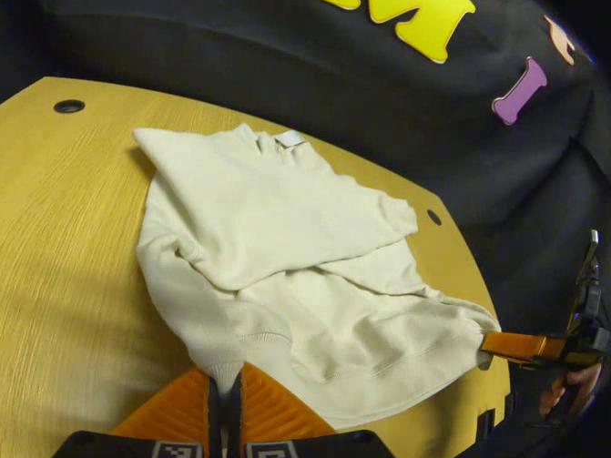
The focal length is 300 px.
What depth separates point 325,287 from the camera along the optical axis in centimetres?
29.2

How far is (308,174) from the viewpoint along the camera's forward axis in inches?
16.74

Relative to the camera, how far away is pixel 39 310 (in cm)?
13.8

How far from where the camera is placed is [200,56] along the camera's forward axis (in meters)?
0.442

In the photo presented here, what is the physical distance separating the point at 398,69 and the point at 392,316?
0.547m

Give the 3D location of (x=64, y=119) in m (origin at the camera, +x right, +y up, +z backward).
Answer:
(-0.331, 0.193, -0.285)

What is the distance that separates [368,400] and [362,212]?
0.909 ft

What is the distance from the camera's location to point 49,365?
0.119 metres

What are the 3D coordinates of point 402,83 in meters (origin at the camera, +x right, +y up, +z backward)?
(0.235, 0.356, -0.544)

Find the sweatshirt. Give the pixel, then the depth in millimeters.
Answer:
(277, 258), 269 millimeters

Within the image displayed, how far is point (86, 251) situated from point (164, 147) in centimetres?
15.1

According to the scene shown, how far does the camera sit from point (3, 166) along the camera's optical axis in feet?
0.614

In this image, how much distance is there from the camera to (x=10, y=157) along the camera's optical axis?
199mm

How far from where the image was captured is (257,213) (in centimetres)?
29.6

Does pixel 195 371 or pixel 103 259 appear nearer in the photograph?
pixel 195 371

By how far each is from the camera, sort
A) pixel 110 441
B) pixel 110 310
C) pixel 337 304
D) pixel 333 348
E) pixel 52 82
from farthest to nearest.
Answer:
pixel 52 82
pixel 337 304
pixel 333 348
pixel 110 310
pixel 110 441

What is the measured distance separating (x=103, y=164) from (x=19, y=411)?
0.297m

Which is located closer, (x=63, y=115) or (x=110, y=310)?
(x=110, y=310)
